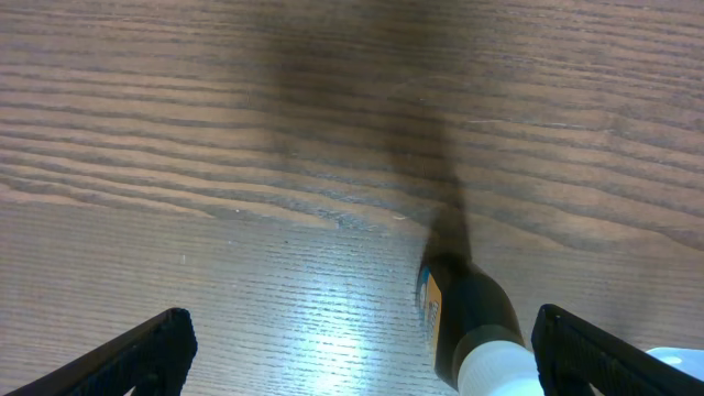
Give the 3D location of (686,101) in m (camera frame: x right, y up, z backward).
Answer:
(0.192, 0.056, -0.204)

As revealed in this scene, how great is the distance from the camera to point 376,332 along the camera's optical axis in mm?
218

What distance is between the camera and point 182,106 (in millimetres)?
212

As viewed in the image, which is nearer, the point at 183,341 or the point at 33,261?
the point at 183,341

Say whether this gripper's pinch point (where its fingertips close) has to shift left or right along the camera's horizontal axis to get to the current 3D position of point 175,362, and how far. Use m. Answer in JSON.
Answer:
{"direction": "left", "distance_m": 0.043}

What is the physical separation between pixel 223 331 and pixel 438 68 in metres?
0.205

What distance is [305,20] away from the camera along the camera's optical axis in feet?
0.677

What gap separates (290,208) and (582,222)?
174 millimetres

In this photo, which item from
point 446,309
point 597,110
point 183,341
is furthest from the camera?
point 597,110

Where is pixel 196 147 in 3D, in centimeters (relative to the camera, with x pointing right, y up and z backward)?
(-9.5, 3.0, -21.3)

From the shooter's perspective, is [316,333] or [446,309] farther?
[316,333]

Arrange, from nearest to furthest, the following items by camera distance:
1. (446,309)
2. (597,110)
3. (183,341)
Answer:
(183,341)
(446,309)
(597,110)

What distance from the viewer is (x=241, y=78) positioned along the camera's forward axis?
0.688 feet

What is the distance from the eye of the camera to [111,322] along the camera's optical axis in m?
0.222

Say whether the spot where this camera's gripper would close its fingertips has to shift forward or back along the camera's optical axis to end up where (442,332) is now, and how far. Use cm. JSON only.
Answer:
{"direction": "forward", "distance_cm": 4.8}

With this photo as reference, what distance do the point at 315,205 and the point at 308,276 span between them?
4.4 centimetres

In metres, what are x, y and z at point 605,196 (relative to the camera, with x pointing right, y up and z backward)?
(0.148, 0.001, -0.209)

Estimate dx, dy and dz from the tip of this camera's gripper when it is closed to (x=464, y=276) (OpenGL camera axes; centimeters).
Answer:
(5.1, -0.2, -6.8)

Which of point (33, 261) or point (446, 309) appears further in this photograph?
point (33, 261)

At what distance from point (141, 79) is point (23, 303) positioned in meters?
0.159

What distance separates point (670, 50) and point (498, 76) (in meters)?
0.098

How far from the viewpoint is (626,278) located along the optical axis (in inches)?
8.37

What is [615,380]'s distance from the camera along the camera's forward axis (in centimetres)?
6.6

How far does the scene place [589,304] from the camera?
21.4cm

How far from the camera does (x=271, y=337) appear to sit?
22.0cm

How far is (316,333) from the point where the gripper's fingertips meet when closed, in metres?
0.136

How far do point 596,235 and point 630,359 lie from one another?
0.572 feet
